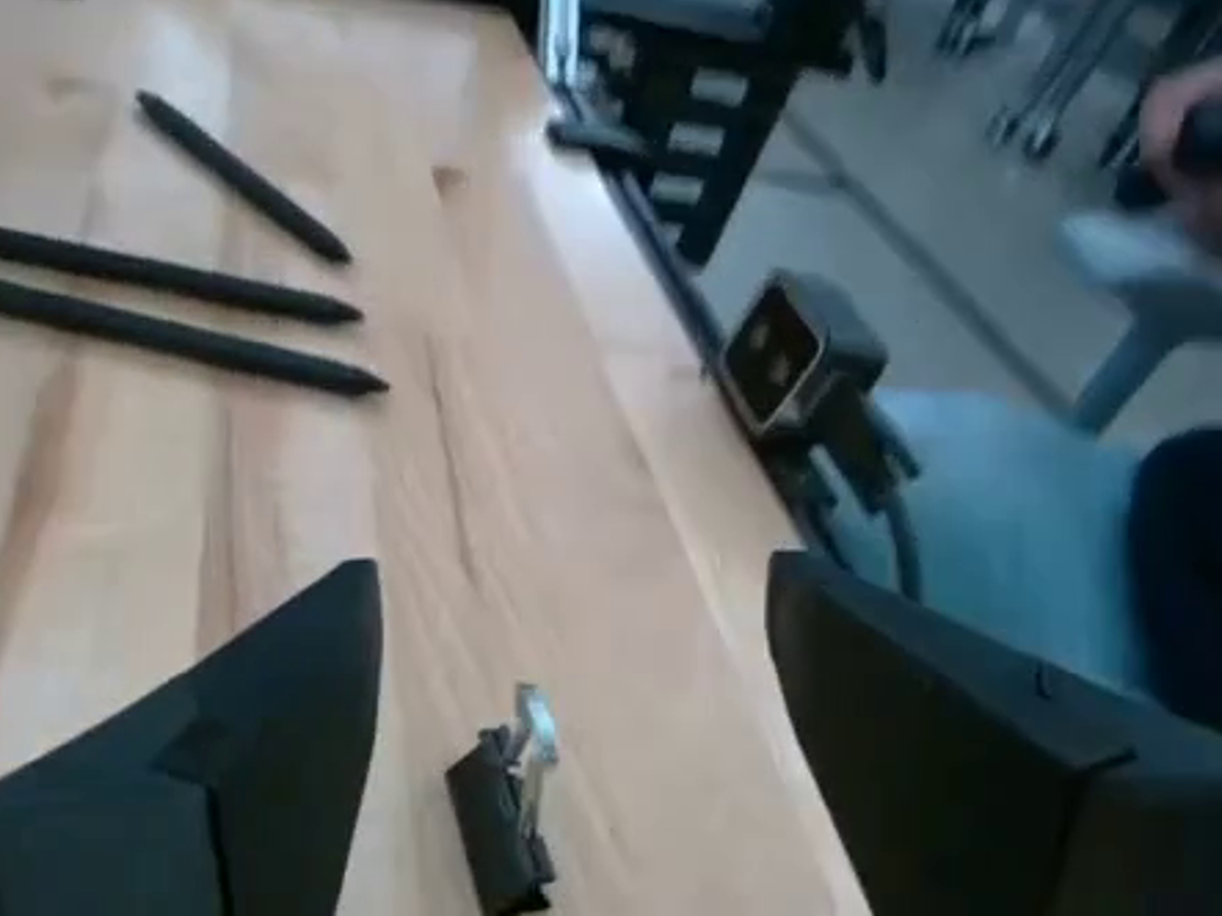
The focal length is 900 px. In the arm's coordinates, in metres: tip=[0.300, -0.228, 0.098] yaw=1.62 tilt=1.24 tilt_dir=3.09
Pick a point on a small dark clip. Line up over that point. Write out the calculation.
Small dark clip: pixel (500, 804)
Spot straight below the gripper: (391, 912)
Offset right in the picture ≈ 0.017 m
Offset up in the picture ≈ 0.017 m
Picture right, in the arm's axes = (cos(yaw), sin(yaw)) = (cos(1.62), sin(1.62)) = (-0.049, 0.999)
Picture up, in the arm's axes = (-sin(yaw), cos(yaw)) = (-0.999, -0.049)
Move = offset right × picture right + offset up × picture up = 0.017 × (-0.049, 0.999) + 0.017 × (-0.999, -0.049) = (-0.018, 0.016) m
Target = tip + move = (0.300, -0.228) + (-0.018, 0.016) = (0.282, -0.212) m
Distance to move = √((-0.018)² + 0.016²) = 0.024 m
Lined up already (within 0.02 m)? 0.024 ≥ 0.02, so no
